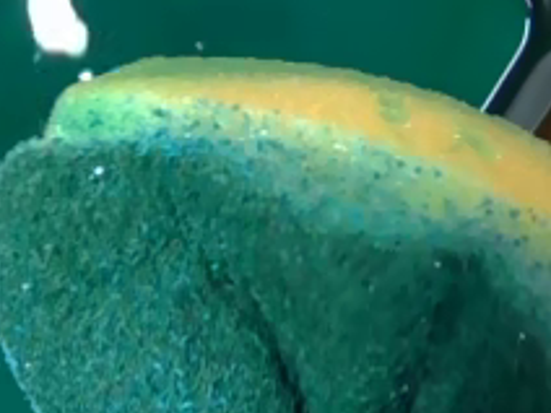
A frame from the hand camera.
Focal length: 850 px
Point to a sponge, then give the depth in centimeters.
<354, 344>, 7.6 cm
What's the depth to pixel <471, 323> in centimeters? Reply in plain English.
The distance between the lens and pixel <471, 323> is 7.5 cm.
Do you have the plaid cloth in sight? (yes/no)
No
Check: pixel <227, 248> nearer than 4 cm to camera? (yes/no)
No
